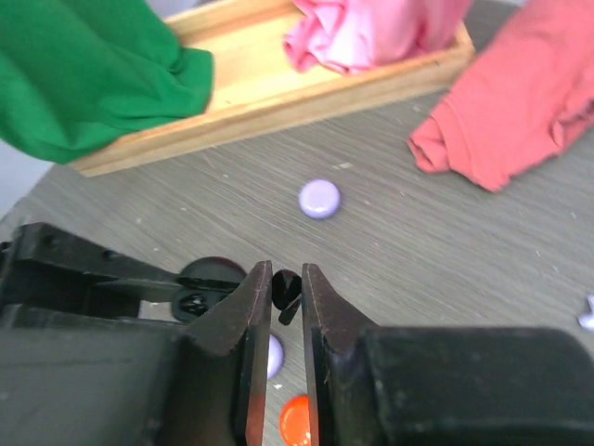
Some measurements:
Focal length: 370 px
Assess if the point at x=233, y=72 is at a larger distance from the camera than the point at x=229, y=367.

yep

Give me the depth of the point at x=195, y=418. A rough figure will do.

The camera sees the point at x=195, y=418 at a depth of 0.05 m.

Next: depth of the point at x=226, y=197 minus depth of the point at x=468, y=303. A rough figure will do.

Taking the point at x=468, y=303 as the reference, the point at x=226, y=197 is farther away by 0.12 m.

